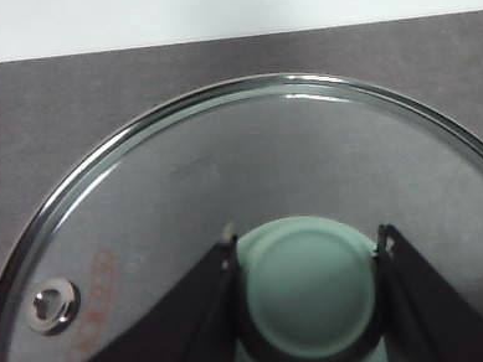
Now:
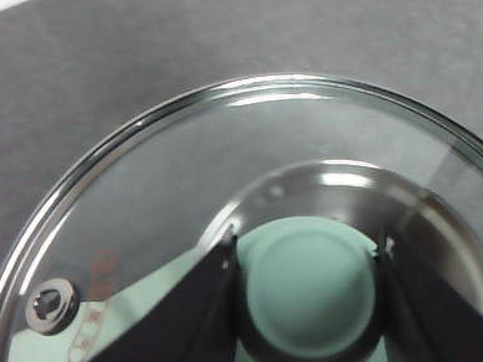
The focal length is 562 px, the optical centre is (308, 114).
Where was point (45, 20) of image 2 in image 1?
[398, 44]
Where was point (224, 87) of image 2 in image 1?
moved
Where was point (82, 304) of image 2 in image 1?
moved
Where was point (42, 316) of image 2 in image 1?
moved
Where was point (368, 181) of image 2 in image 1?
out of view
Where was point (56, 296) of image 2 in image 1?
moved
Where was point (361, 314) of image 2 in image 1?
moved
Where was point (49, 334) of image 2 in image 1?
moved
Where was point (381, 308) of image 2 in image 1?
on the gripper
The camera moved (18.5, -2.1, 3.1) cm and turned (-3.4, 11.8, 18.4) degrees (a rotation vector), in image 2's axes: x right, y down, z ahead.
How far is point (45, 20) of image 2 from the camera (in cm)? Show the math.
Match in image 1: (398, 44)
Lens distortion: small
Corrected for the turn = (398, 44) rotated by (3.4, -11.8, -18.4) degrees = (252, 4)
Parallax in x = 252 − 45 = 207 px
Pixels from centre = 252 − 308 = -56 px
Depth = (focal length × move right − pixels from centre × move ahead) / parallax = (562 × 18.5 − (-56) × 3.1) / 207 = (10397 − (-173.6)) / 207 = 10570.6 / 207 = 51.1 cm
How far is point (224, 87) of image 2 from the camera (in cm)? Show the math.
Match in image 1: it moved, so can't triangulate
Estimated depth ≈ 17.5 cm
